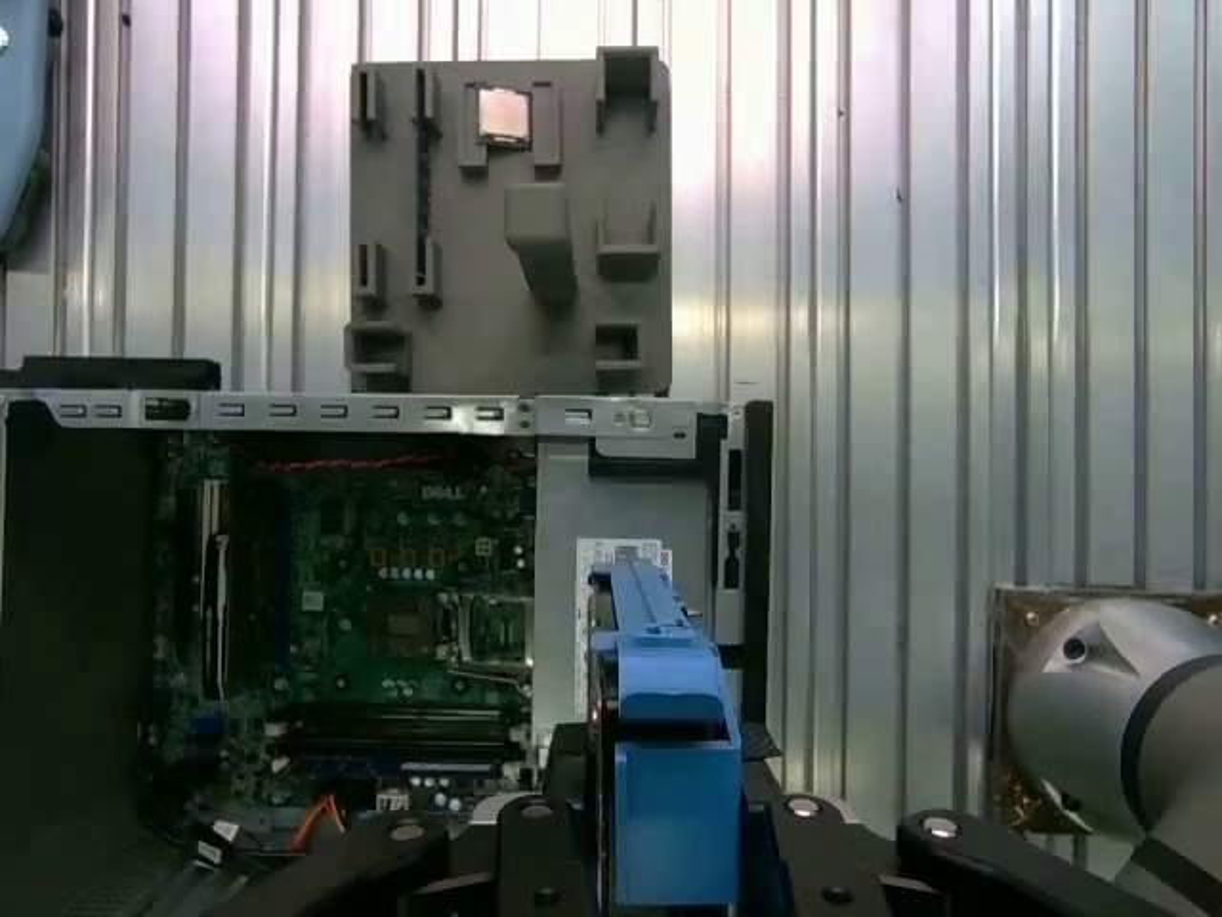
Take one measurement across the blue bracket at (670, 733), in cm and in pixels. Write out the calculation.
True size ~ 2.0 cm
Edge pixels: (616, 738), (738, 727)
Size in the image = sqrt((738 - 616)**2 + (738 - 727)**2) = 122 px
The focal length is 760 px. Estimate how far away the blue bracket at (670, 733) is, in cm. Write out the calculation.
Depth = focal length * true size / size in the image = 760 * 2.0 / 122 = 12.5 cm
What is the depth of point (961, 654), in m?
0.497
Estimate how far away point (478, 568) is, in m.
0.477
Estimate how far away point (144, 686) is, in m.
0.466
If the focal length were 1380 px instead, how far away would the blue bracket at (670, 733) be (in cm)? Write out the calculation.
Depth = focal length * true size / size in the image = 1380 * 2.0 / 122 = 22.6 cm
